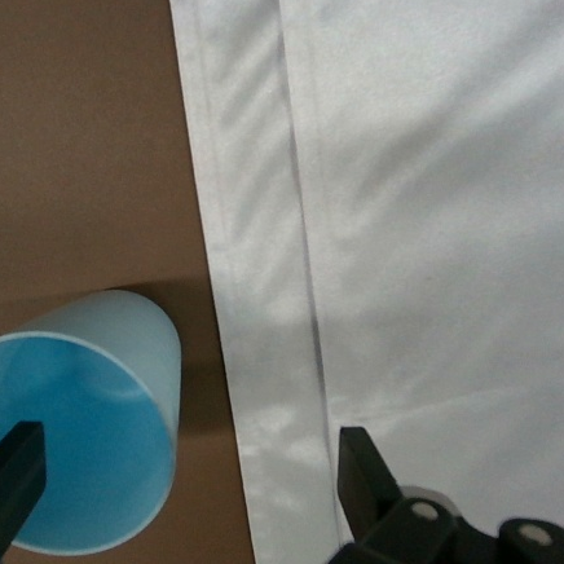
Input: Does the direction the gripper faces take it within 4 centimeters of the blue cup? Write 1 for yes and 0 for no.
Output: 0
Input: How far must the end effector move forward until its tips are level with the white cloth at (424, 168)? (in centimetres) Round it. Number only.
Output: 5
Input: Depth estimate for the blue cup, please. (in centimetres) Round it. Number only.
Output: 23
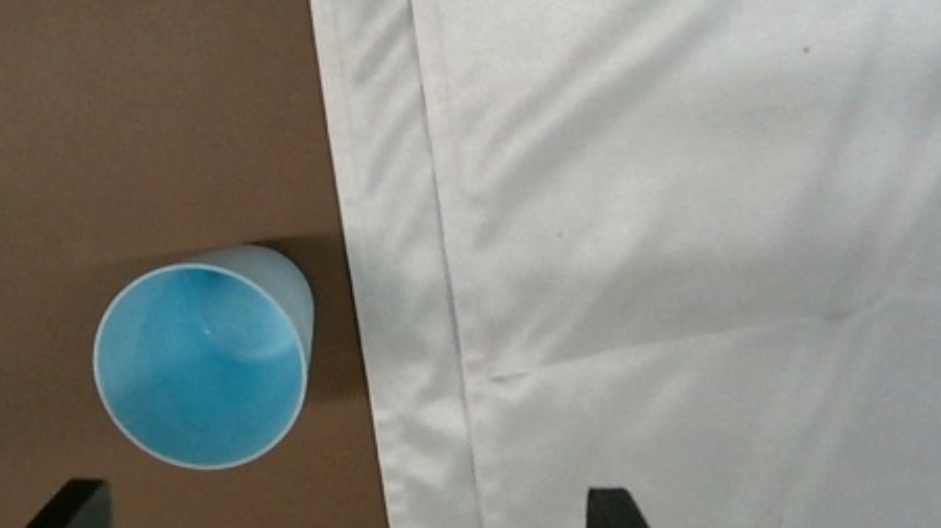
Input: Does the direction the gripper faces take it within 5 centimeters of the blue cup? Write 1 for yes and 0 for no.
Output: 0
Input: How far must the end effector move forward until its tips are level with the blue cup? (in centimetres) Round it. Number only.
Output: 20
